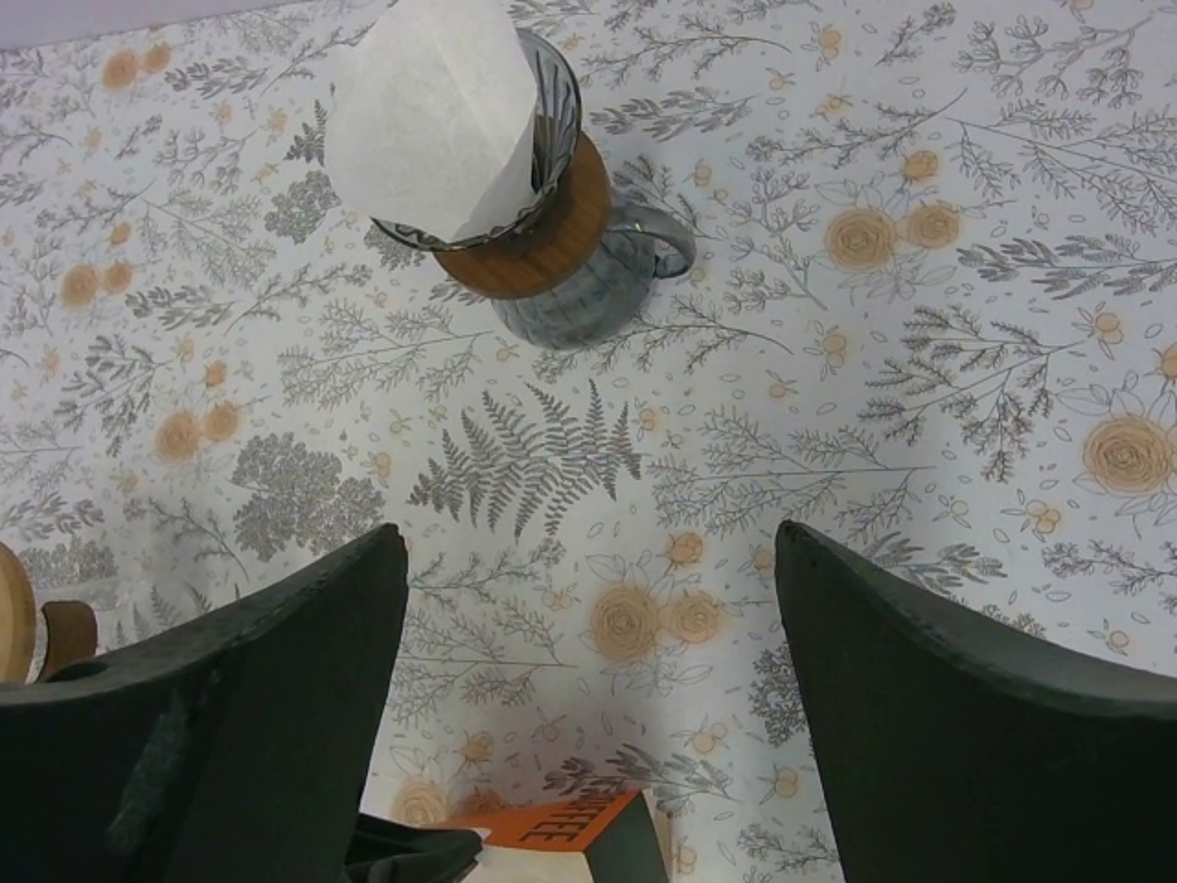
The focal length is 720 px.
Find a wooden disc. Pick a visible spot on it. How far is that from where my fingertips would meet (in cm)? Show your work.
Where the fingertips would meet: pixel (587, 543), depth ≈ 14.9 cm
Wooden disc: pixel (517, 267), depth ≈ 35.9 cm
Ahead = object depth - fingertip depth = 35.9 - 14.9 = 21.0 cm
Right of the fingertips ≈ -3.7 cm
Down from the fingertips ≈ -11.0 cm
Distance = √(ahead² + right² + down²) = √(21.0² + (-3.7)² + (-11.0)²) = 24.0 cm
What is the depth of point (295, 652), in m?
0.094
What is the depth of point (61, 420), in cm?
57.3
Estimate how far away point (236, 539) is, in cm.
50.6
